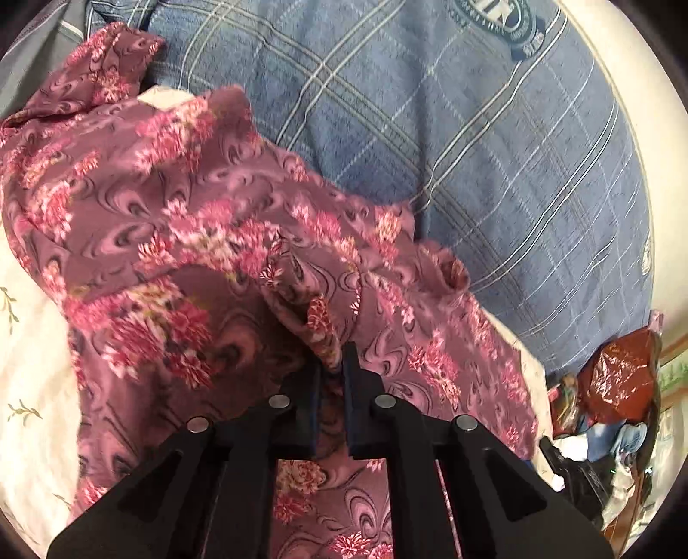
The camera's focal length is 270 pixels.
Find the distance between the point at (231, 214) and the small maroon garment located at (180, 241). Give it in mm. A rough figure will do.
36

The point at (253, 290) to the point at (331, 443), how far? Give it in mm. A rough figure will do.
78

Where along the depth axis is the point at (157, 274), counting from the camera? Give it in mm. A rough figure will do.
93

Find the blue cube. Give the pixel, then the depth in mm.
not in view

